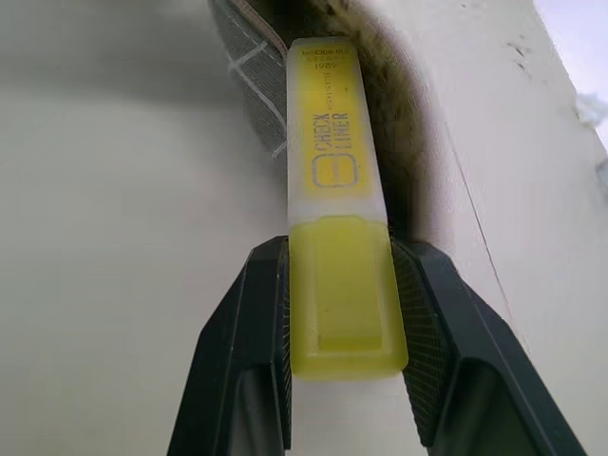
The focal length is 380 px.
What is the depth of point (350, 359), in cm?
7.4
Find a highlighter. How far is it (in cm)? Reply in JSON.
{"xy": [337, 238], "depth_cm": 8.8}
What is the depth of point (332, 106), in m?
0.110
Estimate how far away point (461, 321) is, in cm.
6.2
